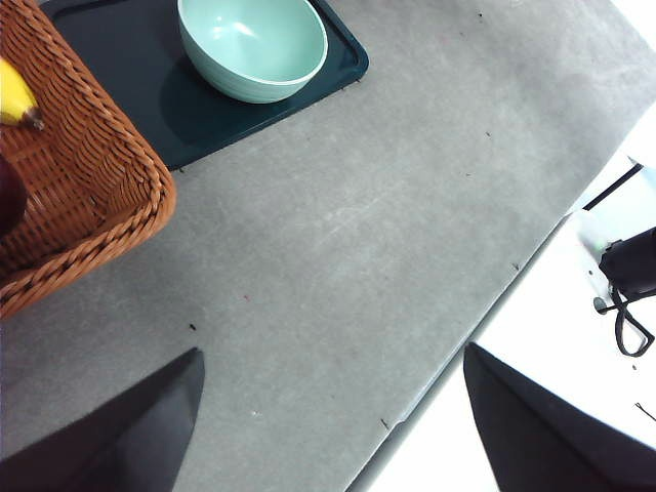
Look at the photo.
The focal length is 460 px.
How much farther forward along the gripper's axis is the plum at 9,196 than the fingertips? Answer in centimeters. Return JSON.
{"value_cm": 14.1}
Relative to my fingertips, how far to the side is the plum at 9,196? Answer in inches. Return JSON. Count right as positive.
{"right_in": -7.0}
